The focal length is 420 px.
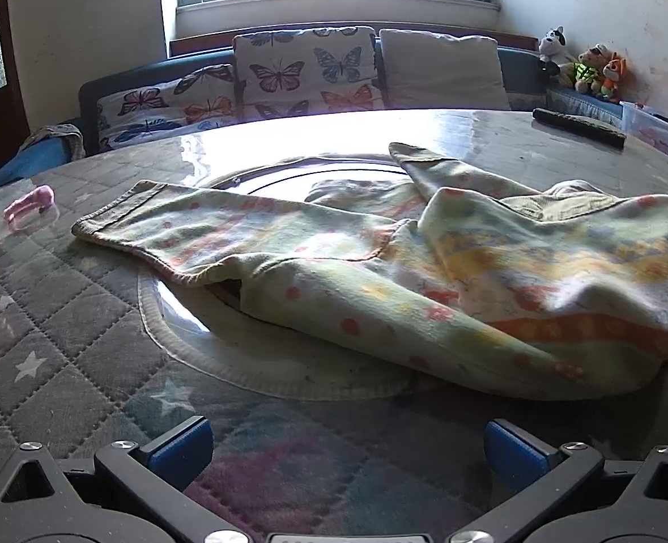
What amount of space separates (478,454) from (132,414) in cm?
15.5

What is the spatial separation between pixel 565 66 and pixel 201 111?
178.3cm

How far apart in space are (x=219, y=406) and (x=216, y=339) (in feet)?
0.15

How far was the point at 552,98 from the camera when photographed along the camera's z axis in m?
1.86

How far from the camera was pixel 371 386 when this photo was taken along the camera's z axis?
7.22 inches

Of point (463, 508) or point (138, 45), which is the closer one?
point (463, 508)

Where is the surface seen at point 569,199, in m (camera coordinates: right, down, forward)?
(0.133, -0.044, 0.213)

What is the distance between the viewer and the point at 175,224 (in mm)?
323

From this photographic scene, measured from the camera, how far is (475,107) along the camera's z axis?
1770mm

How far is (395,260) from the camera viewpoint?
24.5 centimetres

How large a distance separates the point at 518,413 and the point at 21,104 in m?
2.30

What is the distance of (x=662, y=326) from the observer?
0.13 m

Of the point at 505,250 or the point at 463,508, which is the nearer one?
the point at 463,508

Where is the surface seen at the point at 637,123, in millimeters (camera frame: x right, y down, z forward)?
(1192, -633, 1288)

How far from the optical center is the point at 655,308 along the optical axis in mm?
132

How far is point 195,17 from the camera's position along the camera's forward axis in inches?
80.01

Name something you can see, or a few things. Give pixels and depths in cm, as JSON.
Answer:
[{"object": "table", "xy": [35, 352], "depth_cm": 20.7}]
